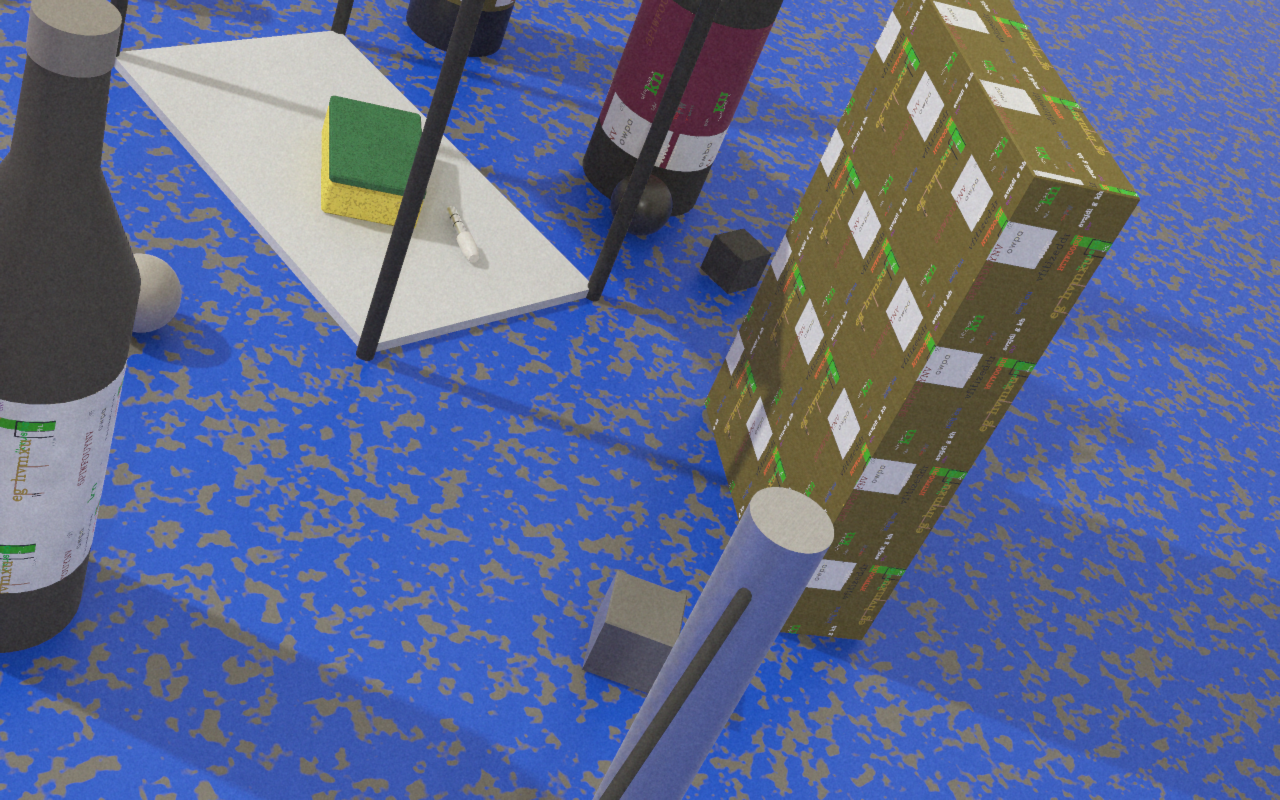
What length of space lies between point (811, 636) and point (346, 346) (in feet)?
1.027

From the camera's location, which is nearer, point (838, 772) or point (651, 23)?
point (838, 772)

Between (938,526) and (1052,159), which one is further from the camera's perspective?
(938,526)

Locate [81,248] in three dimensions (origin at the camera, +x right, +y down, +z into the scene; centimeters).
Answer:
(-20.7, -5.6, 61.8)

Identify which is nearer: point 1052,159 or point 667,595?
point 1052,159

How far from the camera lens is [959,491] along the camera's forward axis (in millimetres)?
1061

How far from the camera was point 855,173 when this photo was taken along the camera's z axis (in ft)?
2.907

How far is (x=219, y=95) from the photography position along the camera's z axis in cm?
110.3

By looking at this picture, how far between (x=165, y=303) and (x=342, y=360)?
107 millimetres

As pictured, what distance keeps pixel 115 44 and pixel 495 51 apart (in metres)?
0.720

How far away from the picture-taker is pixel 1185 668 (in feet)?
3.294

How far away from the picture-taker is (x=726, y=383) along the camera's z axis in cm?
101.1

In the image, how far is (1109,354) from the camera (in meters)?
1.255

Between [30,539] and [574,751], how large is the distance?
0.270m

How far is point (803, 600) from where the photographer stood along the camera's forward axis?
2.930 ft

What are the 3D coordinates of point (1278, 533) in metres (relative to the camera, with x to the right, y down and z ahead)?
(0.439, 0.092, 1.149)

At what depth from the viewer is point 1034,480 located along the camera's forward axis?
109.9 cm
